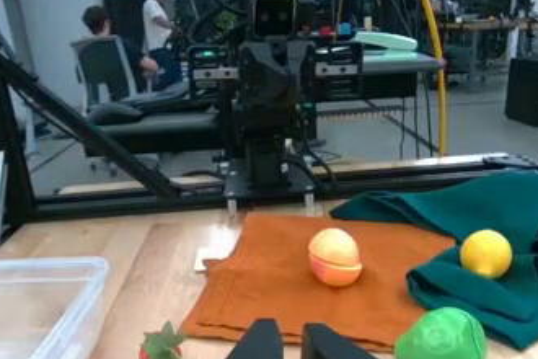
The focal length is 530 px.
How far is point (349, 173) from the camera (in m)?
0.794
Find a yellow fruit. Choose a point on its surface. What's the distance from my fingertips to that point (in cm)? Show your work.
Where the fingertips would meet: pixel (281, 346), depth ≈ 10.9 cm
Yellow fruit: pixel (486, 255), depth ≈ 47.7 cm
Forward = object depth - fingertip depth = 47.7 - 10.9 = 36.8 cm
Right of the fingertips ≈ 22.1 cm
Down from the fingertips ≈ -1.9 cm
Total distance = √(forward² + right² + down²) = √(36.8² + 22.1² + (-1.9)²) = 43.0 cm
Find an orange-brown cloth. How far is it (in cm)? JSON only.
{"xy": [261, 284], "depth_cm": 51.0}
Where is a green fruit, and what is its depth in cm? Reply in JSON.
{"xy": [442, 348], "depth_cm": 35.0}
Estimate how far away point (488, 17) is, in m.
5.166
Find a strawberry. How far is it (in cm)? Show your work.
Pixel: (160, 354)
Edge pixels: (141, 346), (182, 352)
Size in the image = √((182 - 141)² + (352 - 346)²) = 41 px
Actual size ≈ 3.0 cm
Distance = focal length × actual size / size in the image = 530 × 3.0 / 41 = 38.8 cm
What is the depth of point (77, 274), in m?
0.453
